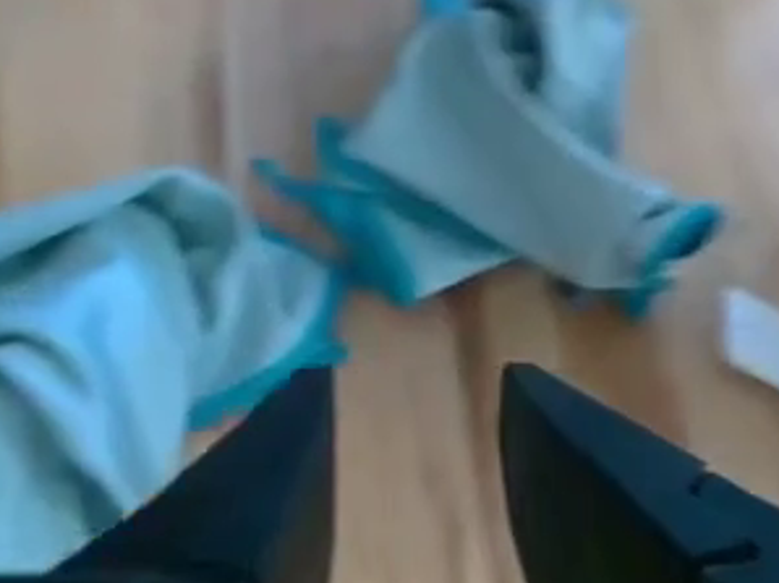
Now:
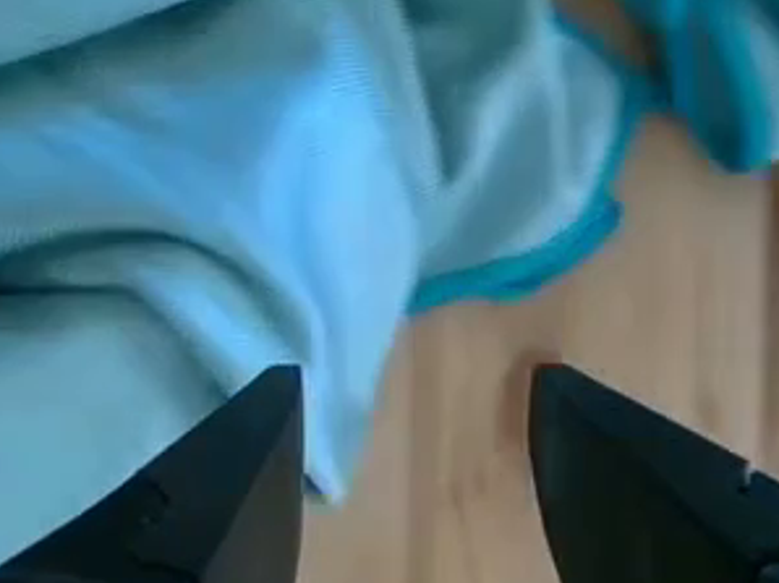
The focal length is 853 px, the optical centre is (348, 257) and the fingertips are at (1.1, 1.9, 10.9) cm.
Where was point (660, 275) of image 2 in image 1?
[381, 387]
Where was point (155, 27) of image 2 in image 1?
[24, 261]
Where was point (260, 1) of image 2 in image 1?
[81, 239]
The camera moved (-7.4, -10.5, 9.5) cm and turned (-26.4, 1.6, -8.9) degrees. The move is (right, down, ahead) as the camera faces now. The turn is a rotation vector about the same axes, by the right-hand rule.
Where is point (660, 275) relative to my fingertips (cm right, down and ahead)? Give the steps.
Same point in image 1: (381, 387)
Lens distortion: small
Without the rotation = (381, 387) rotated by (26.4, -1.6, 8.9) degrees = (368, -12)
Parallax in x = 368 - 660 = -292 px
Pixels from centre = 368 - 348 = 20 px
Depth = (focal length · move right - pixels from centre · move ahead) / parallax = (853 · (-7.4) - 20 · 9.5) / (-292) = (-6312.2 - 190) / (-292) = -6502.2 / (-292) = 22.3 cm
Right of the camera = (x - centre x) · depth / focal length = (660 - 348) · 22.3 / 853 = 8.2 cm
Down from the camera = (y - centre y) · depth / focal length = (275 - 257) · 22.3 / 853 = 0.5 cm
Offset = (right, down, depth) - fingertips = (8.2, 0.5, 22.3) - (1.1, 1.9, 10.9) = (7.1, -1.4, 11.4) cm
Between the fingers? no
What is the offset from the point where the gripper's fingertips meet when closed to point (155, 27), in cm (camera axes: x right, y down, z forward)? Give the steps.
Same point in image 1: (24, 261)
Lens distortion: small
Without the rotation = (24, 261) rotated by (26.4, -1.6, 8.9) degrees = (-11, -226)
Parallax in y = -226 - 27 = -253 px
Pixels from centre = -226 - 257 = -483 px
Depth = (focal length · move down - pixels from centre · move ahead) / parallax = (853 · (-10.5) - (-483) · 9.5) / (-253) = (-8956.5 - (-4588.5)) / (-253) = -4368 / (-253) = 17.3 cm
Right of the camera = (x - centre x) · depth / focal length = (155 - 348) · 17.3 / 853 = -3.9 cm
Down from the camera = (y - centre y) · depth / focal length = (27 - 257) · 17.3 / 853 = -4.7 cm
Offset = (right, down, depth) - fingertips = (-3.9, -4.7, 17.3) - (1.1, 1.9, 10.9) = (-5.0, -6.6, 6.4) cm
Between the fingers? no
